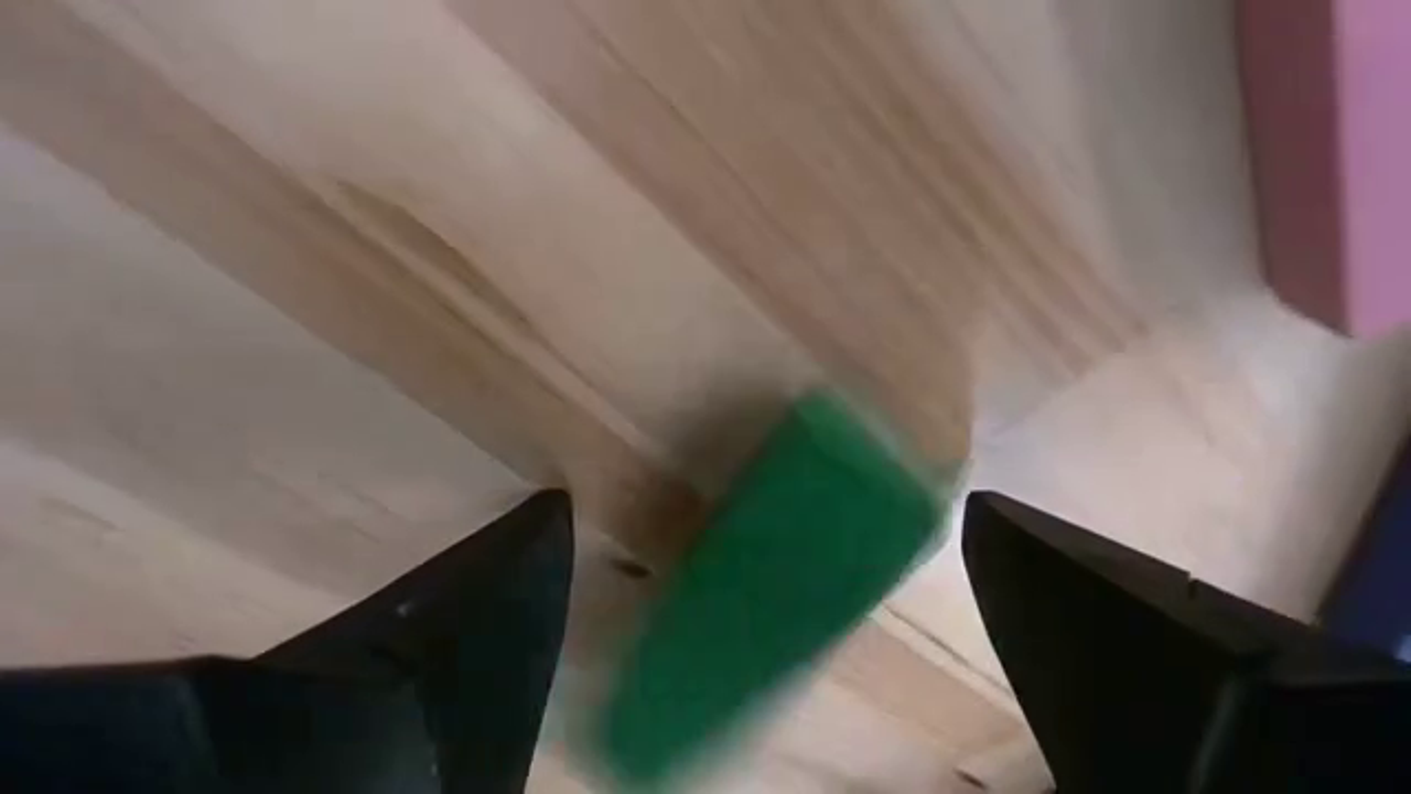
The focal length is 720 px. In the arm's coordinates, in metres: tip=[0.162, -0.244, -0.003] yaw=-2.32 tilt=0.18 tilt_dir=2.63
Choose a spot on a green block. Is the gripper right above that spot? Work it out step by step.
Green block: pixel (759, 585)
Where the gripper would land: (789, 519)
Offset right in the picture ≈ -0.004 m
Offset up in the picture ≈ -0.012 m
Picture right, in the arm's axes = (cos(yaw), sin(yaw)) = (cos(-2.32), sin(-2.32)) = (-0.681, -0.732)
Picture up, in the arm's axes = (-sin(yaw), cos(yaw)) = (0.732, -0.681)
Move = offset right × picture right + offset up × picture up = -0.004 × (-0.681, -0.732) + (-0.012) × (0.732, -0.681) = (-0.006, 0.011) m
Target = tip + move = (0.162, -0.244) + (-0.006, 0.011) = (0.156, -0.233) m
Length of the move = √((-0.006)² + 0.011²) = 0.013 m
Lined up (within 0.02 m)? 0.013 < 0.02, so yes
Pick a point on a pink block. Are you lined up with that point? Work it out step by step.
Pink block: pixel (1334, 153)
Where the gripper would land: (789, 519)
Offset right in the picture ≈ 0.055 m
Offset up in the picture ≈ 0.055 m
Picture right, in the arm's axes = (cos(yaw), sin(yaw)) = (cos(-2.32), sin(-2.32)) = (-0.681, -0.732)
Picture up, in the arm's axes = (-sin(yaw), cos(yaw)) = (0.732, -0.681)
Move = offset right × picture right + offset up × picture up = 0.055 × (-0.681, -0.732) + 0.055 × (0.732, -0.681) = (0.003, -0.078) m
Target = tip + move = (0.162, -0.244) + (0.003, -0.078) = (0.165, -0.322) m
Length of the move = √(0.003² + (-0.078)²) = 0.078 m
Lined up (within 0.02 m)? 0.078 ≥ 0.02, so no
